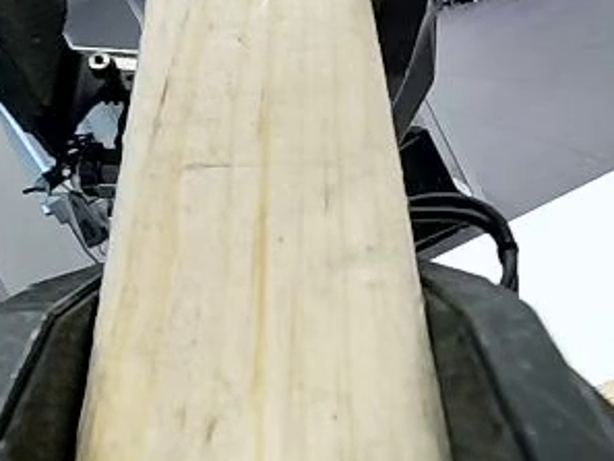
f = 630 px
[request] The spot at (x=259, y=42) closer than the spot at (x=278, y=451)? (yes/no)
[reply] No.
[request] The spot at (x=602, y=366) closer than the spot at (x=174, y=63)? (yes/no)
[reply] No.
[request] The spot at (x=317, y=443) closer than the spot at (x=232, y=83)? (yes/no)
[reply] Yes.
